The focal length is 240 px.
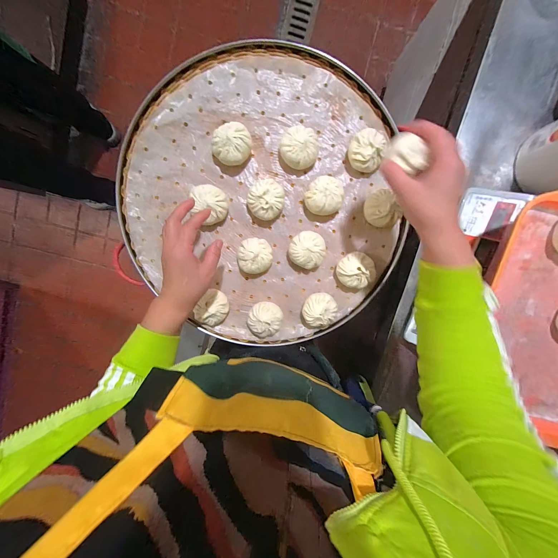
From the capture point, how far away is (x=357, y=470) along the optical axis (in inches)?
8.02

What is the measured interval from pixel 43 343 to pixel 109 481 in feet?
5.279

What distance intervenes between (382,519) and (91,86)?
1618 millimetres

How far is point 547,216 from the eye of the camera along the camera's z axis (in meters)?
0.379

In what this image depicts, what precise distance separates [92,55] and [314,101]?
1.246 metres

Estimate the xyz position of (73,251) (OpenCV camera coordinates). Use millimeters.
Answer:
(-1049, -138, 1235)

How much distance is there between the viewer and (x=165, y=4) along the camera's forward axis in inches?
39.27

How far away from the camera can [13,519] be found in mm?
155

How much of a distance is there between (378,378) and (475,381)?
0.313 m

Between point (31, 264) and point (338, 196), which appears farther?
point (31, 264)

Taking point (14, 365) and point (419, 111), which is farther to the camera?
point (14, 365)

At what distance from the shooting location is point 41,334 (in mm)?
1287

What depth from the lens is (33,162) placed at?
0.927m

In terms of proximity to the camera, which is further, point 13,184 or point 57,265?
point 57,265

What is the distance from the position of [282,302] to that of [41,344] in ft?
5.057

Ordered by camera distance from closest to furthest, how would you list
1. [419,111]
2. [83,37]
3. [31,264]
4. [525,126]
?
1. [525,126]
2. [419,111]
3. [83,37]
4. [31,264]

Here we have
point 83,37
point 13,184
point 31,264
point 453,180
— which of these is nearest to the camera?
point 453,180

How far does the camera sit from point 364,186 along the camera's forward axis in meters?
0.460

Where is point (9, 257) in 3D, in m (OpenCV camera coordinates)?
(-1.418, -0.114, 1.275)

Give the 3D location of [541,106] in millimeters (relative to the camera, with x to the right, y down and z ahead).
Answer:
(509, -334, 470)

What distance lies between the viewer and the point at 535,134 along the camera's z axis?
46.2 centimetres

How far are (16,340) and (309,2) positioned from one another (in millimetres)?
2156

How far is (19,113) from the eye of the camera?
83.7cm
